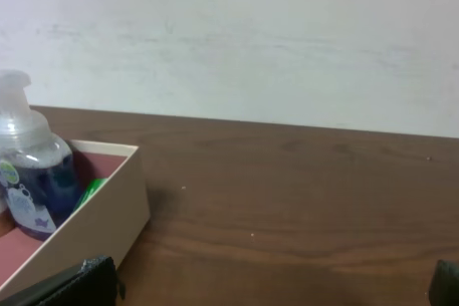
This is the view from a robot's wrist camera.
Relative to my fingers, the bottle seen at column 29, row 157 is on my left.
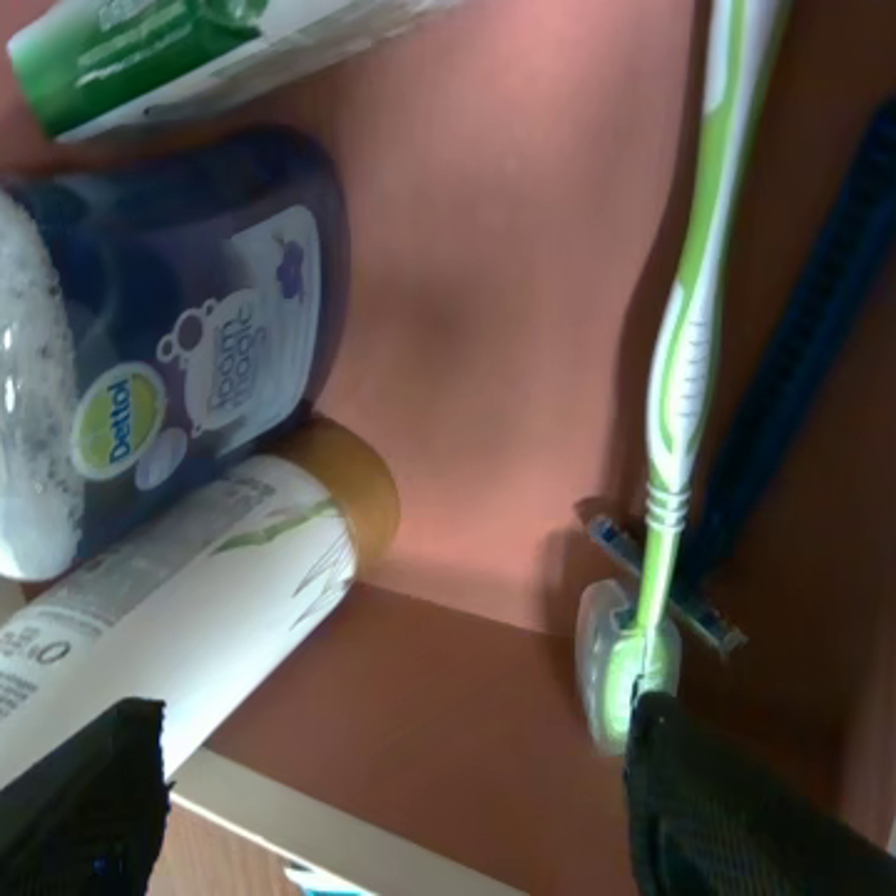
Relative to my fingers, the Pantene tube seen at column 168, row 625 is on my left.
